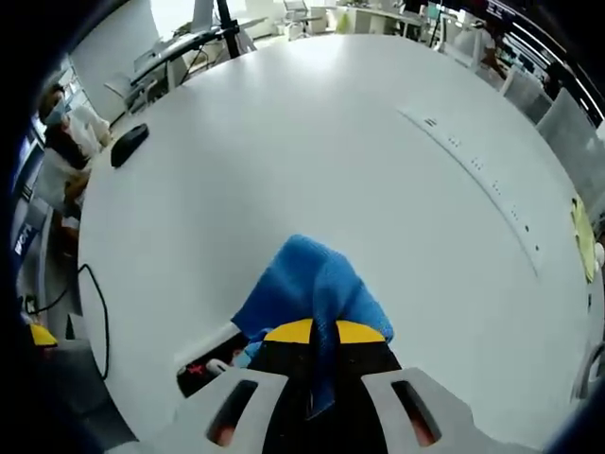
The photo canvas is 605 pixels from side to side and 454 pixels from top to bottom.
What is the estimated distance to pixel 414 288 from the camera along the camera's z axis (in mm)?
137

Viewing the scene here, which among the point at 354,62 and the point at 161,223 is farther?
the point at 354,62

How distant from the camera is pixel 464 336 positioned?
0.12 meters

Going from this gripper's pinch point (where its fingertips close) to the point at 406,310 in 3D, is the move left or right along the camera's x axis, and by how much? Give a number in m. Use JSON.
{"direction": "right", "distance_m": 0.059}

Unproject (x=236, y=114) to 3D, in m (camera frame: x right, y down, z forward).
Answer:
(-0.107, -0.160, 0.228)

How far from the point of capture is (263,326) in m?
0.11

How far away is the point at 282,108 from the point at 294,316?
9.61 inches

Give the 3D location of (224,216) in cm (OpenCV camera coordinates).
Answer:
(-8.1, -1.3, 16.7)

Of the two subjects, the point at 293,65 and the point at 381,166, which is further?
the point at 293,65

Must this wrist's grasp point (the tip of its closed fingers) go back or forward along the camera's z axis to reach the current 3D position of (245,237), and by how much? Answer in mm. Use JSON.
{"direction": "forward", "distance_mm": 30}

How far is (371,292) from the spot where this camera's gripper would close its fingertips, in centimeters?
3.3

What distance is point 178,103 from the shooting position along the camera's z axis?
0.28 m

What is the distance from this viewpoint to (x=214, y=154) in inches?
7.81

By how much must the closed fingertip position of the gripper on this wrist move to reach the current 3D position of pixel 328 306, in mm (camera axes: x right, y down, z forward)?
(-3, -12, -21)

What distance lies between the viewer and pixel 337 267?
0.384 feet

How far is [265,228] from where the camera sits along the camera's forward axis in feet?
0.53

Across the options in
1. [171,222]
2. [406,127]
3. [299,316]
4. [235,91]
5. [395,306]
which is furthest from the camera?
[235,91]

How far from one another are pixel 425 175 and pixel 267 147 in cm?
17.0

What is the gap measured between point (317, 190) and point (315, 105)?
0.14m

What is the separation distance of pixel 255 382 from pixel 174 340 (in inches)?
5.17

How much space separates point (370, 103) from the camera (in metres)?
0.23

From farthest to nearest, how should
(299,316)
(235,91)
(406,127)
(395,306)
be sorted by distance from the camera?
(235,91) > (406,127) > (395,306) > (299,316)

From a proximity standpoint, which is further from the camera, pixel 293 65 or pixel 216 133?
pixel 293 65

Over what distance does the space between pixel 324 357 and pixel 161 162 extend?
11.63 inches

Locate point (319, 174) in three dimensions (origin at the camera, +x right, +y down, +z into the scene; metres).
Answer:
(0.005, -0.052, 0.179)

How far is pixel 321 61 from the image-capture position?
30.0cm

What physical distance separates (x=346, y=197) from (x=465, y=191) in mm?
139
